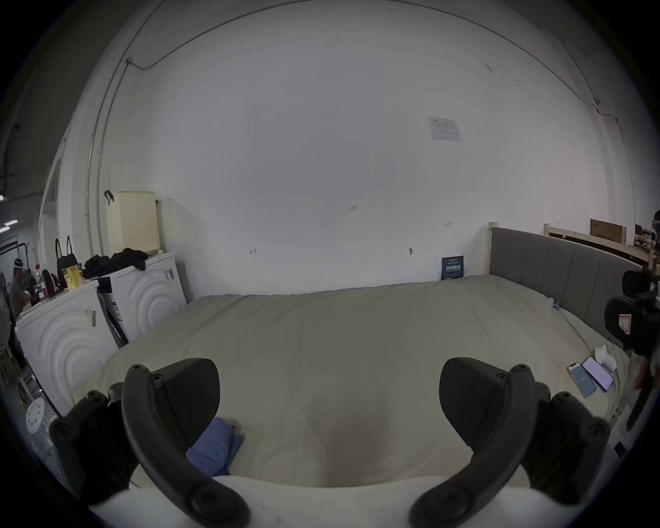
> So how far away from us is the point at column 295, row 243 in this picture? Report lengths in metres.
1.159 metres
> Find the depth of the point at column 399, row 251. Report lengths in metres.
1.144 metres
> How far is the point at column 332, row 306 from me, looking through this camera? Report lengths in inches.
36.1 inches
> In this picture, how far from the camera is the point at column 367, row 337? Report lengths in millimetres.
640 millimetres
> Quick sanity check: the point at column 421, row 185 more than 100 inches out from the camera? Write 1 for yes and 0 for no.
0
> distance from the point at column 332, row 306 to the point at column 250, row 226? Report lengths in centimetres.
71.1 centimetres
